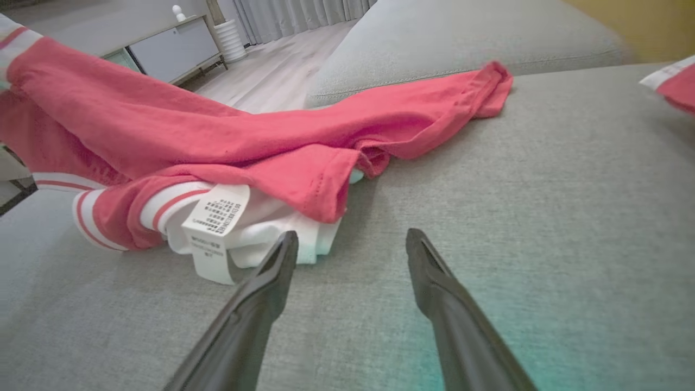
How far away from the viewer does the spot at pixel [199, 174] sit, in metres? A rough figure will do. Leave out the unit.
0.16
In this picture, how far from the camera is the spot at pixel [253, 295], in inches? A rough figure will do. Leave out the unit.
3
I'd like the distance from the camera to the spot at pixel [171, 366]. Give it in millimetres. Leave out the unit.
125
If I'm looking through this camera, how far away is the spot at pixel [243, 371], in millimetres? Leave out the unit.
61
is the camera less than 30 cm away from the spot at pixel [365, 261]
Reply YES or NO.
YES.
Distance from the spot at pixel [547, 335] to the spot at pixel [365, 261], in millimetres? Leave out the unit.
79
